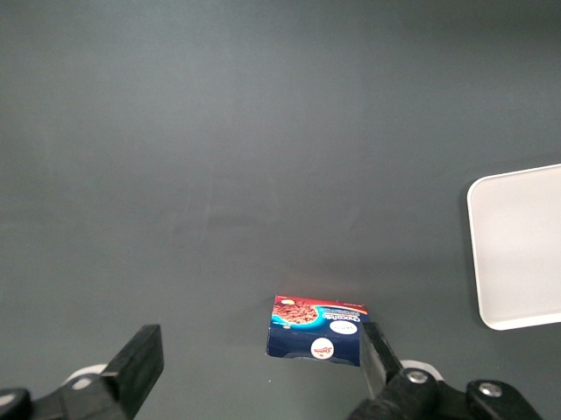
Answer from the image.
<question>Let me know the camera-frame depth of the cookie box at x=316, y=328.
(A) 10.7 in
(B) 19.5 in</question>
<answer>(B)</answer>
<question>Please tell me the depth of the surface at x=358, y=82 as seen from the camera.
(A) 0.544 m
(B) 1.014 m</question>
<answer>(A)</answer>
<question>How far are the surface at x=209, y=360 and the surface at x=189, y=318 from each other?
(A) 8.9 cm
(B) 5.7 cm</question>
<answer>(A)</answer>
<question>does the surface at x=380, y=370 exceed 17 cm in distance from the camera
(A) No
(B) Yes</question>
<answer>(A)</answer>
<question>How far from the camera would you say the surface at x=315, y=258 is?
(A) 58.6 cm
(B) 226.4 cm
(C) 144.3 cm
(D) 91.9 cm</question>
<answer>(A)</answer>
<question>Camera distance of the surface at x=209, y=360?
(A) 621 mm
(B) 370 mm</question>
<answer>(A)</answer>
